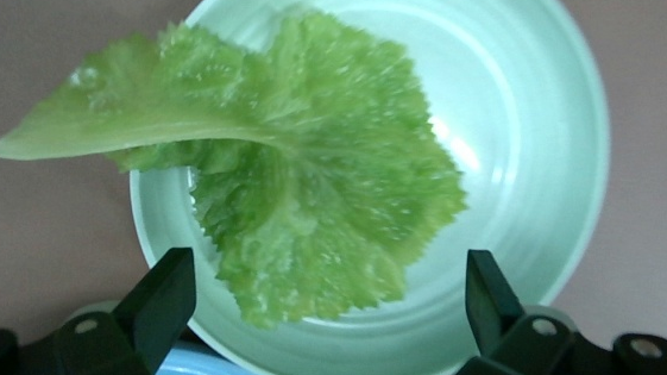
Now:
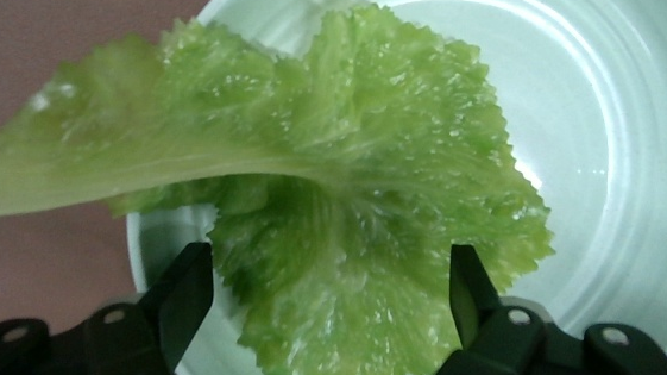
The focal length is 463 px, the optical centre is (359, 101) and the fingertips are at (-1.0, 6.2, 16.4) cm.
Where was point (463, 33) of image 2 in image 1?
[393, 34]
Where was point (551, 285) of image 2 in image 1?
[469, 235]
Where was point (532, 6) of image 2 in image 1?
[446, 15]
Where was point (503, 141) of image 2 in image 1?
[425, 119]
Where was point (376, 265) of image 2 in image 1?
[325, 216]
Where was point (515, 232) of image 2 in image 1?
[436, 192]
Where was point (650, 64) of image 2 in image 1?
[539, 61]
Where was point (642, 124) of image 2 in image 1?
[537, 107]
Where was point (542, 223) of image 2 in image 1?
[457, 183]
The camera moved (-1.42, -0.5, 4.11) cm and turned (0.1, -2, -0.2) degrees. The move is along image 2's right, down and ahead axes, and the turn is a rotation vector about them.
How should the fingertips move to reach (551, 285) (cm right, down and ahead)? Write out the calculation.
Match in image 1: (469, 235)
Lens distortion: small
Corrected for the turn = (469, 235) rotated by (-0.1, 2, 0.2) degrees = (486, 237)
Shift in x = 486 - 551 = -65 px
Pixels from centre = 486 - 359 = 127 px
Depth = (focal length · move right - pixels from centre · move ahead) / shift = (463 · (-1.42) - 127 · 4.11) / (-65) = (-657.46 - 521.97) / (-65) = -1179.43 / (-65) = 18.1 cm
Right of the camera = (x - centre x) · depth / focal length = (551 - 359) · 18.1 / 463 = 7.5 cm
Down from the camera = (y - centre y) · depth / focal length = (285 - 101) · 18.1 / 463 = 7.2 cm
Offset = (right, down, depth) - fingertips = (7.5, 7.2, 18.1) - (-1.0, 6.2, 16.4) = (8.5, 1.0, 1.7) cm
Between the fingers? no
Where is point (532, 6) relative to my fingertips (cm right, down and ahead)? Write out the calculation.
Match in image 1: (446, 15)
Lens distortion: small
Corrected for the turn = (446, 15) rotated by (-0.1, 2, 0.2) degrees = (463, 16)
Shift in x = 463 - 532 = -69 px
Pixels from centre = 463 - 359 = 104 px
Depth = (focal length · move right - pixels from centre · move ahead) / shift = (463 · (-1.42) - 104 · 4.11) / (-69) = (-657.46 - 427.44) / (-69) = -1084.9 / (-69) = 15.7 cm
Right of the camera = (x - centre x) · depth / focal length = (532 - 359) · 15.7 / 463 = 5.9 cm
Down from the camera = (y - centre y) · depth / focal length = (6 - 101) · 15.7 / 463 = -3.2 cm
Offset = (right, down, depth) - fingertips = (5.9, -3.2, 15.7) - (-1.0, 6.2, 16.4) = (6.9, -9.4, -0.7) cm
Between the fingers? no
